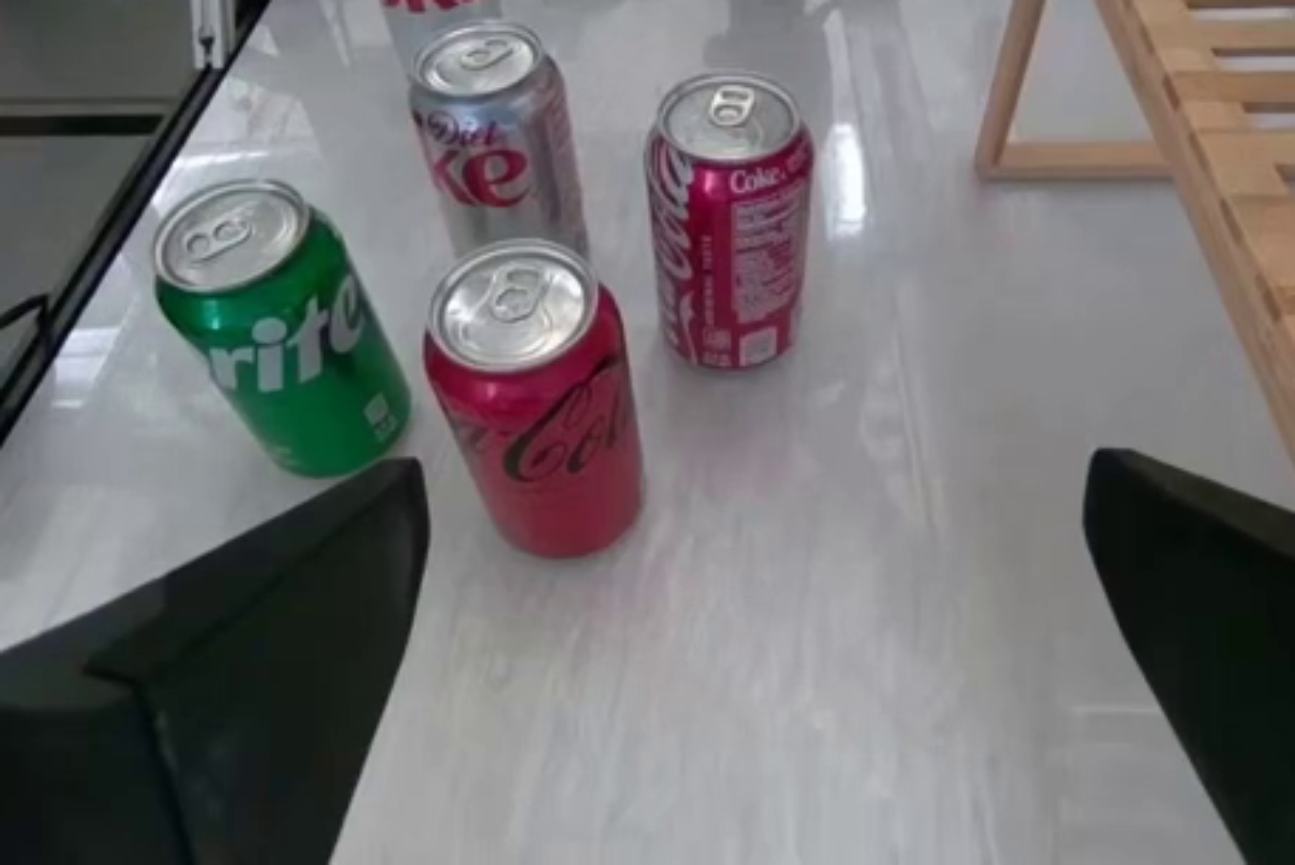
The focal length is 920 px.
Q: In the photo, is the silver can at <491, 112> further right or further left than the green can at <259, 287>?
A: right
Q: If the green can at <259, 287> were picked up and set down at the red Coca-Cola can at <528, 378>, which way would it have moved across the image: left or right?
A: right
Q: Does the red Coca-Cola can at <528, 378> measure under 8 cm across? True or false?
A: true
Q: Considering only the image's vertical axis, to reach the silver can at <491, 112>, which way does the red Coca-Cola can at <528, 378> need to move?
A: up
Q: Moving the green can at <259, 287> toward the silver can at <491, 112>: up or down, as seen in the picture?
A: up
